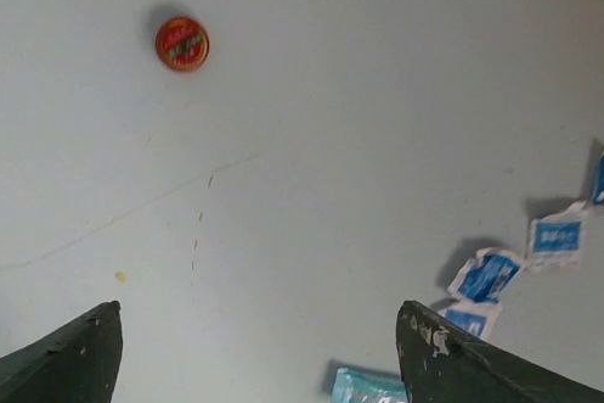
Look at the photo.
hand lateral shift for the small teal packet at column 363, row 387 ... 65 mm right
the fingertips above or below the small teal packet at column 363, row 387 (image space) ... above
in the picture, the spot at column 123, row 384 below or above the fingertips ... below
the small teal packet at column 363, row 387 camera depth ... 325 mm
